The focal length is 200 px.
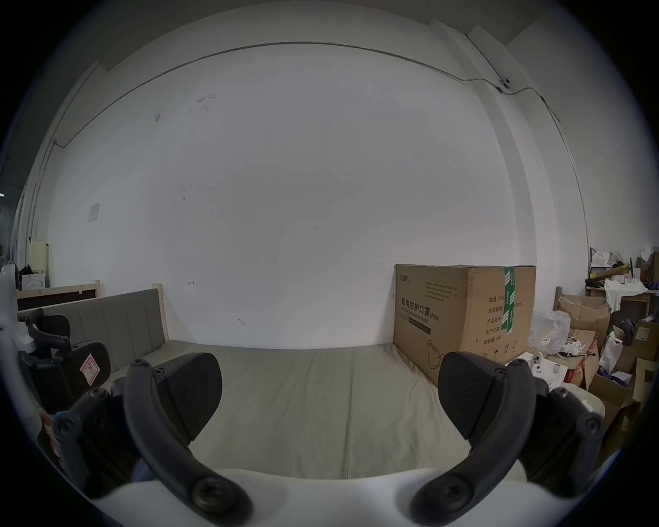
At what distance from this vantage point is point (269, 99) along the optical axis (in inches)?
41.12

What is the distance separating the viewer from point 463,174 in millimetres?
1140

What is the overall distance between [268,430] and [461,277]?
31.23 inches

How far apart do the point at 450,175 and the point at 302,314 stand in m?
1.38

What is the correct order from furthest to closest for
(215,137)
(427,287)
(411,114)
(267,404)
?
1. (411,114)
2. (215,137)
3. (427,287)
4. (267,404)

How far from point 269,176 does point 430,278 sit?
3.368ft

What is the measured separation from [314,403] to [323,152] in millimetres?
1286

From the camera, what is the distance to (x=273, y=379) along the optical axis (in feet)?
2.37

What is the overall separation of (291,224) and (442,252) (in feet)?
3.18

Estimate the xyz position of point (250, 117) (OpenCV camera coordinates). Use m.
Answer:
(-0.555, -1.024, 1.034)

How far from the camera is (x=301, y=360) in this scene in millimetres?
920

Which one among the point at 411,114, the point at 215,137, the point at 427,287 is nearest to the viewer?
the point at 427,287

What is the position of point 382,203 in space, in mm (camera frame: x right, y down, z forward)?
(316, -360, 1110)

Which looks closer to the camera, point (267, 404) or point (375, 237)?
point (267, 404)

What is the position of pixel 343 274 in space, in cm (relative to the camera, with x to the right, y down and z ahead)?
(7.6, 6.1, 109.5)

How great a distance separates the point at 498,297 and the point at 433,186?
87.8 cm

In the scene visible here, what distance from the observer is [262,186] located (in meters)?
1.05

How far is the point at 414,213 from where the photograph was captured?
1.13m

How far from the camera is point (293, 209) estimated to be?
1.07m

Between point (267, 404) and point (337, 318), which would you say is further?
point (337, 318)

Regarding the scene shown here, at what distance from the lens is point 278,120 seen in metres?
1.05

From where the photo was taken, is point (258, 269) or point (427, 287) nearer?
point (427, 287)

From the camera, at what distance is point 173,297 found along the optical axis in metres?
0.99
